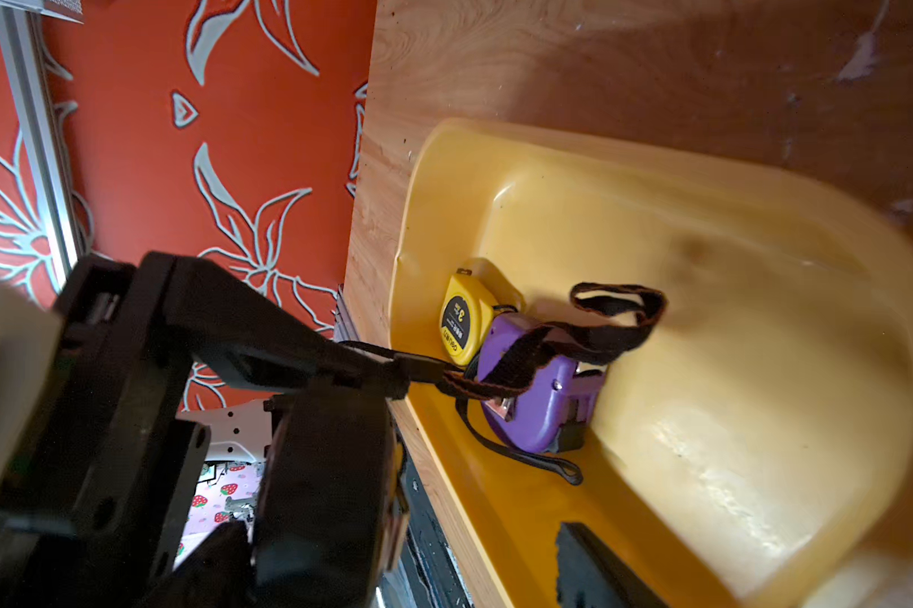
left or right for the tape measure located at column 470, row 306 Right.
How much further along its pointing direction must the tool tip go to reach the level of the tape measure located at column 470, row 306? Approx. 0.174 meters.
